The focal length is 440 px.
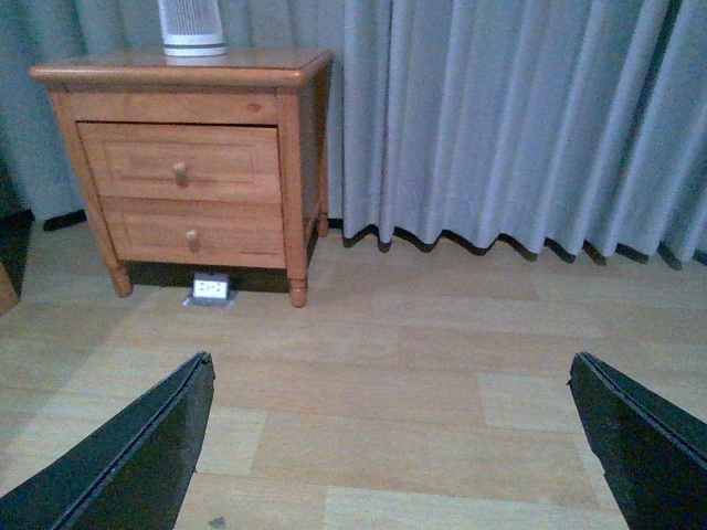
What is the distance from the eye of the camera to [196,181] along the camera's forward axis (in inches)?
32.79

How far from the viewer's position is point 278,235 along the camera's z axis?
0.877 m

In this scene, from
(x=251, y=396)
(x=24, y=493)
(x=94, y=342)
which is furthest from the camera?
(x=94, y=342)

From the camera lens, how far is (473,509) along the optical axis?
0.612m

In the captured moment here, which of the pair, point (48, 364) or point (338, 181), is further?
point (338, 181)

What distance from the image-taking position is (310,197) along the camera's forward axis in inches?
38.44

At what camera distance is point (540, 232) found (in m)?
1.123

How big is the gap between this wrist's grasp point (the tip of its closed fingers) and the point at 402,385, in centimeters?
74.8

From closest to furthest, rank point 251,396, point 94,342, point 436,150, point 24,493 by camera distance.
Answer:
1. point 24,493
2. point 251,396
3. point 94,342
4. point 436,150

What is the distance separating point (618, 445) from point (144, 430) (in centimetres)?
8.8

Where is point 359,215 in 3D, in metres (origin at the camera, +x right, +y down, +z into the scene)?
(0.015, -0.145, 1.178)

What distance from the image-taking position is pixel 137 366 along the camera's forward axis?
84.9 centimetres

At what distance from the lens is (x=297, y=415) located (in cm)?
75.1

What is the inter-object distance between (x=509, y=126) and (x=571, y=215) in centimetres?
28.9

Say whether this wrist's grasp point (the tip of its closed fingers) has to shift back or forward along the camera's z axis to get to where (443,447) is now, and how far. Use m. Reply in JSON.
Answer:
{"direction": "forward", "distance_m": 0.600}

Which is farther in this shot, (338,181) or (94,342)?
(338,181)

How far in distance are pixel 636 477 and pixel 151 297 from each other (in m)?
1.099

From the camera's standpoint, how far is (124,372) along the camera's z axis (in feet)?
2.735

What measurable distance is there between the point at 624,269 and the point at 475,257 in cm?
39.0

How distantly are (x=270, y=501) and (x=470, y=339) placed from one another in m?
0.515

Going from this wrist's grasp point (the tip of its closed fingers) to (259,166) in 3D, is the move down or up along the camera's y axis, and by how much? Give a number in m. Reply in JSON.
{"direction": "up", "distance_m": 0.214}

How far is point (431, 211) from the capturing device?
3.674 ft

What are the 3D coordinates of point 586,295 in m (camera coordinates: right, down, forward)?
(0.570, 0.062, 1.075)

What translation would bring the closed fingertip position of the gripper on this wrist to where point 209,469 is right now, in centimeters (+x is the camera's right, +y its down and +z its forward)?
(-22.6, 27.9, 56.0)

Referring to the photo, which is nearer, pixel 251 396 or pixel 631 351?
pixel 251 396

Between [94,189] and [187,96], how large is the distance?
0.275 m

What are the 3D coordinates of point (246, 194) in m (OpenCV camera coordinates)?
(-0.204, -0.144, 0.839)
